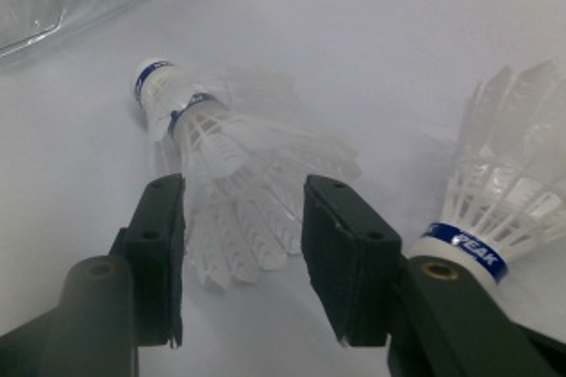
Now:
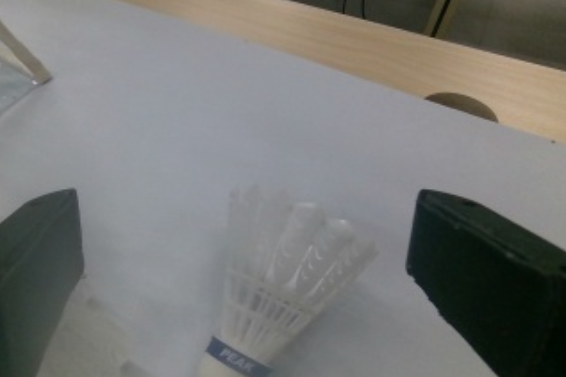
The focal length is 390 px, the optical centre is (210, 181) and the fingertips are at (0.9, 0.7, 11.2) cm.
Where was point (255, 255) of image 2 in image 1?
[526, 135]
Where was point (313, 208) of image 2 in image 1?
out of view
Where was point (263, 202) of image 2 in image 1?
[557, 82]
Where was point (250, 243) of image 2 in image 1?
[522, 123]
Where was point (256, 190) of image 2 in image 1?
[544, 69]
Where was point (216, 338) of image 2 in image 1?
[448, 224]
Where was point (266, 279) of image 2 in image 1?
[529, 160]
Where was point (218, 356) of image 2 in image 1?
[451, 241]
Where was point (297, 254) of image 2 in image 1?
out of view
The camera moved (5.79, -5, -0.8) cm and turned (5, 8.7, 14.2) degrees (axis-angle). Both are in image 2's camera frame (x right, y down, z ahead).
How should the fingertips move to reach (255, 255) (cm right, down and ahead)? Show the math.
In image 1: (526, 135)
Lens distortion: small
With the camera's turn undone = (526, 135) rotated by (-5, -8.7, -14.2) degrees = (421, 111)
Shift in x = 421 - 255 = 166 px
Pixels from centre = 421 - 210 = 211 px
Depth = (focal length * move right - pixels from centre * move ahead) / shift = (390 * 5.79 - 211 * (-0.8)) / 166 = (2258.1 - (-168.8)) / 166 = 2426.9 / 166 = 14.6 cm
Right of the camera = (x - centre x) * depth / focal length = (255 - 210) * 14.6 / 390 = 1.7 cm
Down from the camera = (y - centre y) * depth / focal length = (255 - 181) * 14.6 / 390 = 2.8 cm
Offset = (right, down, depth) - fingertips = (1.7, 2.8, 14.6) - (0.9, 0.7, 11.2) = (0.8, 2.1, 3.4) cm
Would closing now pinch that exact spot? no
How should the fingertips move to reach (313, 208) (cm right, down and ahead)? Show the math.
In image 1: out of view, so can't triangulate
Estimated depth ≈ 13.6 cm
Right of the camera = (x - centre x) * depth / focal length = (313 - 210) * 13.6 / 390 = 3.6 cm
Down from the camera = (y - centre y) * depth / focal length = (208 - 181) * 13.6 / 390 = 0.9 cm
Offset = (right, down, depth) - fingertips = (3.6, 0.9, 13.6) - (0.9, 0.7, 11.2) = (2.7, 0.2, 2.4) cm
Would closing now pinch that exact spot? no
